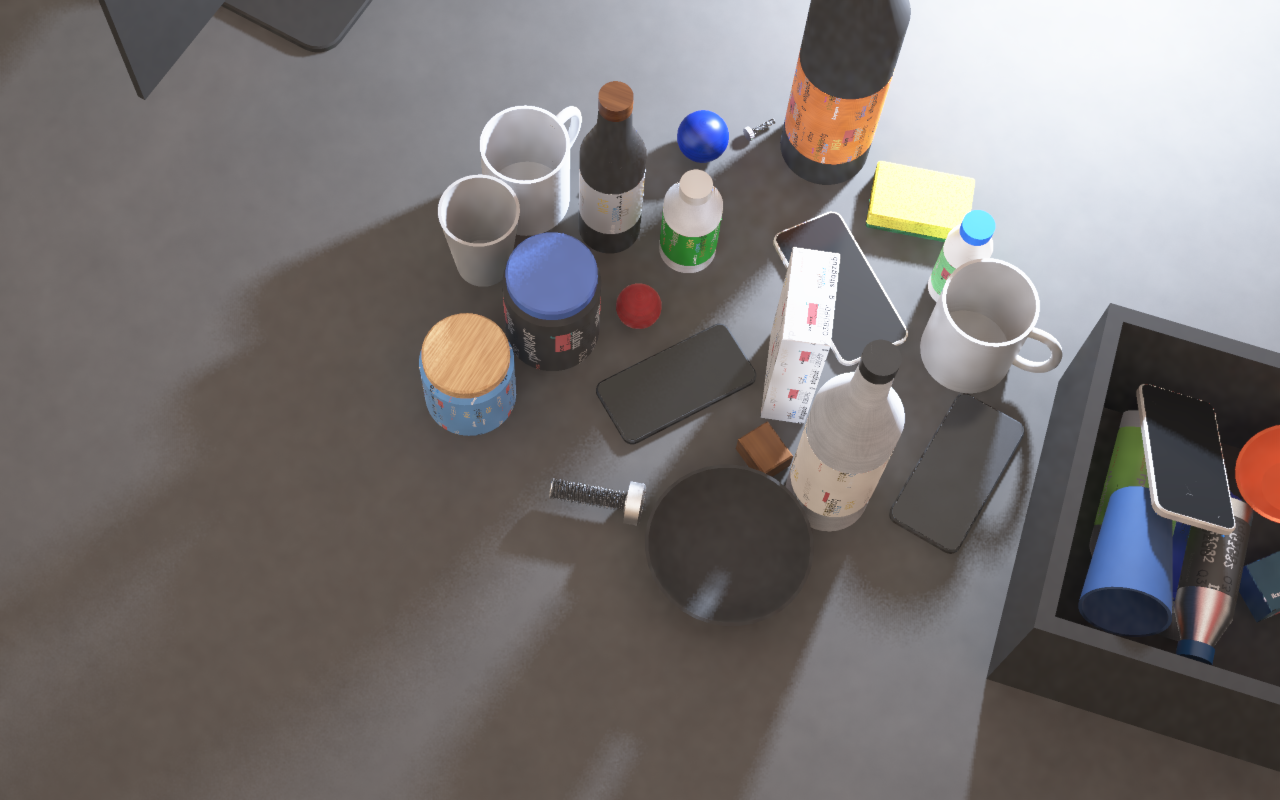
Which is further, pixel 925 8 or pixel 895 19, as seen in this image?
pixel 925 8

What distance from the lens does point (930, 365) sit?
64.65 inches

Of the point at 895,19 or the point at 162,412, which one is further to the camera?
the point at 162,412

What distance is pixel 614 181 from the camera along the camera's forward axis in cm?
156.1

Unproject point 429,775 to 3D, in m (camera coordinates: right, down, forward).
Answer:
(-0.179, 0.319, 1.491)

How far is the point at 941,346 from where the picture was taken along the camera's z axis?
1.598 meters

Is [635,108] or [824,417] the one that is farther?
[635,108]

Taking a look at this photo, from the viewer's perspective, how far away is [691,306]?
1.671 metres

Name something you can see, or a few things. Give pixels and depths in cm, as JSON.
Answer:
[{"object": "phone", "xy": [675, 383], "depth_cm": 163.0}, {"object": "cup", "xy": [480, 222], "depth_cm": 166.0}]

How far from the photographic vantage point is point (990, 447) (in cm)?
161.8

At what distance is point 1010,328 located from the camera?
1649 millimetres

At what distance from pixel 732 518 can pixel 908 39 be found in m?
0.555

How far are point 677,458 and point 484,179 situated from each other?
1.016 ft

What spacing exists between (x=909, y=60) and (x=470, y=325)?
563 mm

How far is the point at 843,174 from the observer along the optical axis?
1714 millimetres

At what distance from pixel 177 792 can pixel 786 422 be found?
2.059ft

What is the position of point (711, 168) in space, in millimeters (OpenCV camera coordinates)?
(70, -228, 1730)

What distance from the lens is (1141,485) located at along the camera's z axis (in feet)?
4.940
